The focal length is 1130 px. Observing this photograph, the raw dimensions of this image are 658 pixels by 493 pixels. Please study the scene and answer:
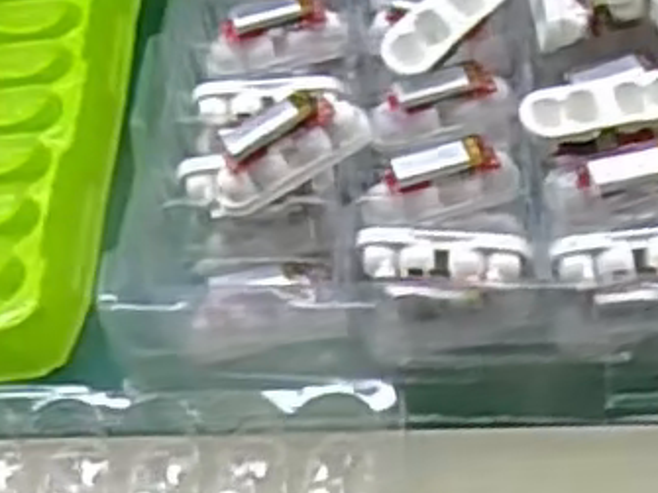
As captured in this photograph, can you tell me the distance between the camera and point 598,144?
0.424 metres

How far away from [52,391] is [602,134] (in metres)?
0.222

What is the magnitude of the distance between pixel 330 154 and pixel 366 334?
0.227 ft

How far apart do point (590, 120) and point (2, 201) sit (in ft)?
0.839

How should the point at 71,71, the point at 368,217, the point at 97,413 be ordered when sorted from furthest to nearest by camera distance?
the point at 71,71 > the point at 368,217 > the point at 97,413

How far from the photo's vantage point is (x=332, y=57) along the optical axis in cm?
49.0

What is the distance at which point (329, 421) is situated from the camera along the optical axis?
0.381 metres

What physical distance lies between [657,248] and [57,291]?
0.229m

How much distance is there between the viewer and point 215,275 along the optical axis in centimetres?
43.7

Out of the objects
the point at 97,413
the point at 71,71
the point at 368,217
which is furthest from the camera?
the point at 71,71

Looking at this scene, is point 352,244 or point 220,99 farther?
point 220,99

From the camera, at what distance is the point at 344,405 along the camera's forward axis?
37.9 centimetres

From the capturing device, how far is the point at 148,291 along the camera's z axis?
419 mm

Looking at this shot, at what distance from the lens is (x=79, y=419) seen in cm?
39.6

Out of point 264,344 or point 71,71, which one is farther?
point 71,71

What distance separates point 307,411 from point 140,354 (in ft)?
0.247

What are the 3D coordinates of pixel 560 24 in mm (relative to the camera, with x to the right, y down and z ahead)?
(90, -86, 435)

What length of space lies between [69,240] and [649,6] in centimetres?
25.2

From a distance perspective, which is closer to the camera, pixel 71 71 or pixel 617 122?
pixel 617 122

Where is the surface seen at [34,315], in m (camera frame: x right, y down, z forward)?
(-0.110, 0.026, 0.429)

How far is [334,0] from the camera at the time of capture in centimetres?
49.9

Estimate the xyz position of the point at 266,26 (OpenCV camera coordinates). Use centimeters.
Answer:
(-2.6, -9.4, 48.9)

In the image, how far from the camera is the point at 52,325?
439mm
